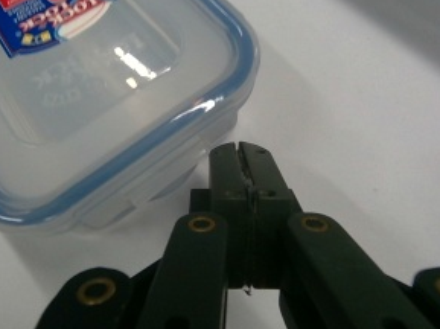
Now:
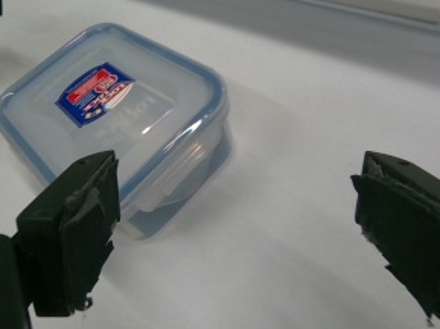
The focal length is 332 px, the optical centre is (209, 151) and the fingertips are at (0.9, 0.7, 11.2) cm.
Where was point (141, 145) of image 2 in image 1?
[110, 120]
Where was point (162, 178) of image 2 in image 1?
[135, 184]
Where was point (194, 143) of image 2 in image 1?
[195, 136]
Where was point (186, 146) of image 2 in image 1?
[183, 140]
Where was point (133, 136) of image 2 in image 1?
[98, 99]
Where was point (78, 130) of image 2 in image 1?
[7, 62]
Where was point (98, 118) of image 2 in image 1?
[43, 49]
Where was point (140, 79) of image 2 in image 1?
out of view
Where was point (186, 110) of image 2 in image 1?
[192, 77]
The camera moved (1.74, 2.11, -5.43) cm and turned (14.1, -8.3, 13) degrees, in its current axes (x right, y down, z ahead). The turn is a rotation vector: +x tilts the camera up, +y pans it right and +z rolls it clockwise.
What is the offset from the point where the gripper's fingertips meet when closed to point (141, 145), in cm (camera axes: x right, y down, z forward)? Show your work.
In image 1: (110, 120)
Lens distortion: small
With the camera's turn undone = (110, 120) rotated by (-14.1, 8.3, -13) degrees = (164, 219)
Disparity in y = 219 - 145 = 74 px
Pixels from centre = 219 - 151 = 68 px
Depth = (focal length · move down - pixels from centre · move ahead) / disparity = (332 · 2.11 - 68 · (-5.43)) / 74 = (700.52 - (-369.24)) / 74 = 1069.76 / 74 = 14.5 cm
Right of the camera = (x - centre x) · depth / focal length = (141 - 209) · 14.5 / 332 = -3.0 cm
Down from the camera = (y - centre y) · depth / focal length = (145 - 151) · 14.5 / 332 = -0.3 cm
Offset = (right, down, depth) - fingertips = (-3.0, -0.3, 14.5) - (0.9, 0.7, 11.2) = (-3.9, -1.0, 3.3) cm
Between the fingers? no
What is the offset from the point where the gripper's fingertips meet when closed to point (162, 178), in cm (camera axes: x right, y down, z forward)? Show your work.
In image 1: (135, 184)
Lens distortion: small
With the camera's turn undone = (135, 184) rotated by (-14.1, 8.3, -13) degrees = (200, 280)
Disparity in y = 280 - 178 = 102 px
Pixels from centre = 280 - 151 = 129 px
Depth = (focal length · move down - pixels from centre · move ahead) / disparity = (332 · 2.11 - 129 · (-5.43)) / 102 = (700.52 - (-700.47)) / 102 = 1400.99 / 102 = 13.7 cm
Right of the camera = (x - centre x) · depth / focal length = (162 - 209) · 13.7 / 332 = -1.9 cm
Down from the camera = (y - centre y) · depth / focal length = (178 - 151) · 13.7 / 332 = 1.1 cm
Offset = (right, down, depth) - fingertips = (-1.9, 1.1, 13.7) - (0.9, 0.7, 11.2) = (-2.8, 0.4, 2.5) cm
Between the fingers? no
